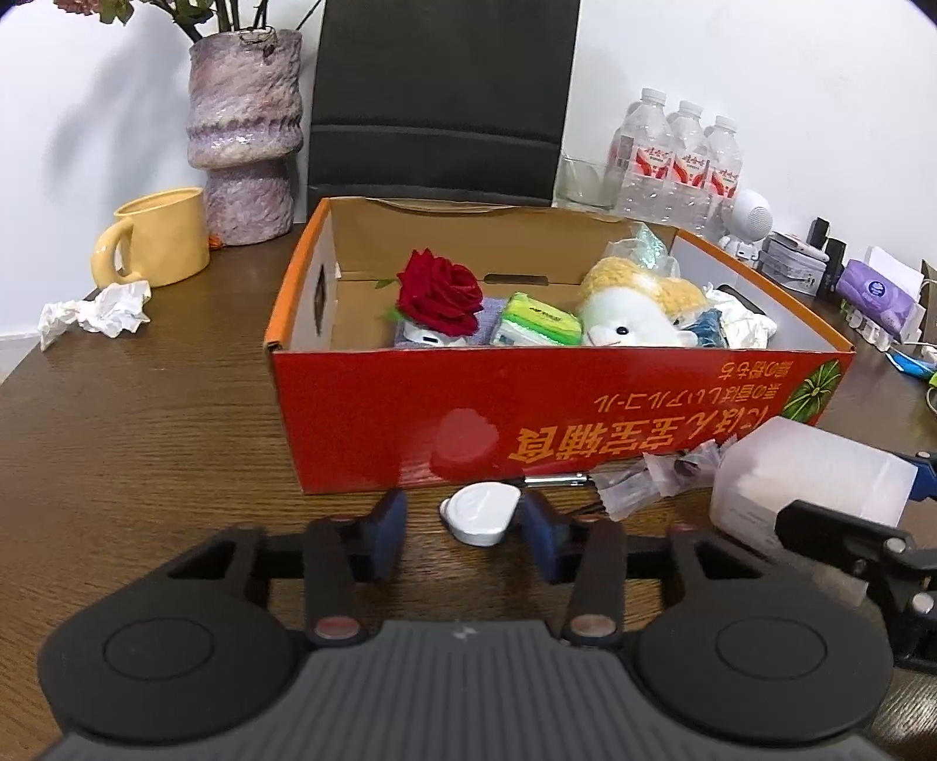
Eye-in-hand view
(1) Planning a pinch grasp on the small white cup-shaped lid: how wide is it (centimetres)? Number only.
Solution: 2.6
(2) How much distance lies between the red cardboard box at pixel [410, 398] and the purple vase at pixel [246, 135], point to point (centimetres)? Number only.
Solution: 37.4
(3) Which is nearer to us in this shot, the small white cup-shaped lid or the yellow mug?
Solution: small white cup-shaped lid
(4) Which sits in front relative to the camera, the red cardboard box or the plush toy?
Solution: red cardboard box
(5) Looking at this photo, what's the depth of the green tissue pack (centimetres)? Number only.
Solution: 23.7
